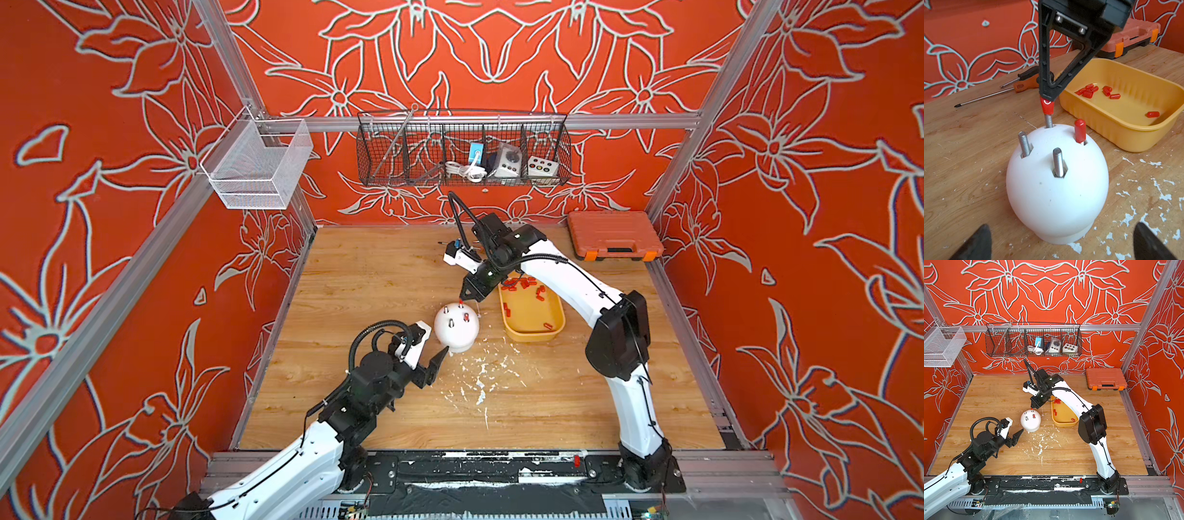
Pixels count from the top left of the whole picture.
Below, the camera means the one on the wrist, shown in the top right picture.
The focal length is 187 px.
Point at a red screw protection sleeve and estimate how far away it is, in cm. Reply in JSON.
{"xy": [1080, 130], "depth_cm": 19.3}
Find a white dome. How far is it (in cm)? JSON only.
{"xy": [1057, 185], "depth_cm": 17.4}
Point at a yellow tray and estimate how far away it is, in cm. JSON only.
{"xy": [1165, 126], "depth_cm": 29.7}
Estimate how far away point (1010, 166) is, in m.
0.213
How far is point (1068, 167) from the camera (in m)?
0.181
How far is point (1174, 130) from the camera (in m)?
0.360
